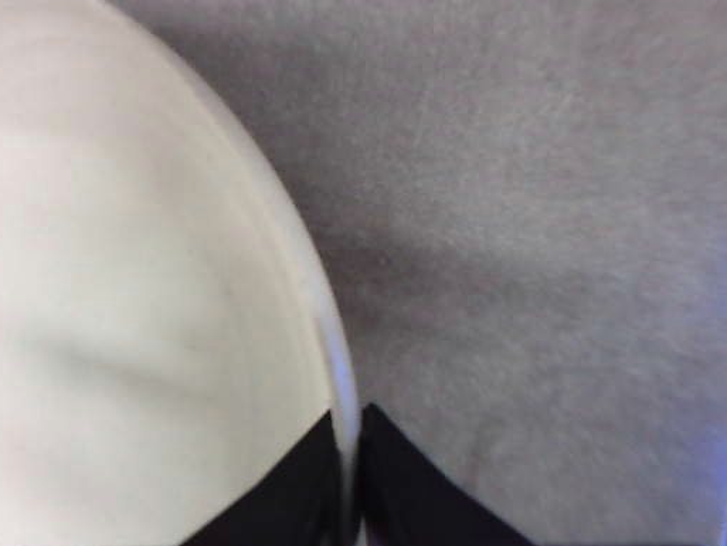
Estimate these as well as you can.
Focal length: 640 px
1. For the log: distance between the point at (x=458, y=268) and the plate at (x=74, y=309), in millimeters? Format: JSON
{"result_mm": 147}
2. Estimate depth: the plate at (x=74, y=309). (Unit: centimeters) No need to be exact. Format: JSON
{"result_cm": 18}
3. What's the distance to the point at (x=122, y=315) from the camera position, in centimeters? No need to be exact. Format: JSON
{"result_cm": 17}
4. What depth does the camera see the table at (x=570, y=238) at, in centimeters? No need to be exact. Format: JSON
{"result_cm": 25}
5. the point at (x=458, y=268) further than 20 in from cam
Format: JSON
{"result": false}
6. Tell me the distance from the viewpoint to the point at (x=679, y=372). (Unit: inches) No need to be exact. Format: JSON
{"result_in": 9}
